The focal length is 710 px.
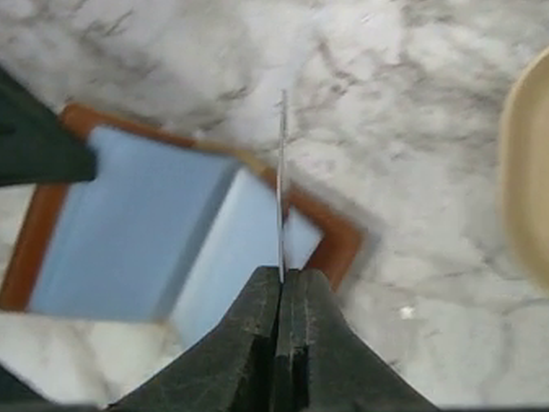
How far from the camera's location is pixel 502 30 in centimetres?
29.2

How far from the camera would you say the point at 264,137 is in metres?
0.341

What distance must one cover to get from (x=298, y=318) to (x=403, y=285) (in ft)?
0.698

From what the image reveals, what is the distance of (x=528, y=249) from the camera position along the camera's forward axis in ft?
0.905

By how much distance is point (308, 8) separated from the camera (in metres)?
0.328

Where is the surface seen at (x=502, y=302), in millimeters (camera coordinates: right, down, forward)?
(99, 41, 299)

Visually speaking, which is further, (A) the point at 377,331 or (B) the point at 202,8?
(B) the point at 202,8

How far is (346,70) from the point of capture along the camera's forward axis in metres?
0.323

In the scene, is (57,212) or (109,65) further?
(109,65)

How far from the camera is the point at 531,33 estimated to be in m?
0.287

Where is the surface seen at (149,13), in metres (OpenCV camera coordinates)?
(-0.064, -0.099, 0.365)

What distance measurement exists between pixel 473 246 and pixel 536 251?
2.9cm

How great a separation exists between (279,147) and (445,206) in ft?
0.273

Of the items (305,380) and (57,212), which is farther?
(57,212)

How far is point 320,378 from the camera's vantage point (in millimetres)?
87

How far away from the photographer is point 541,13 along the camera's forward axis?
28.5 cm

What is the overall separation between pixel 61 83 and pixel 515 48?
0.240 m
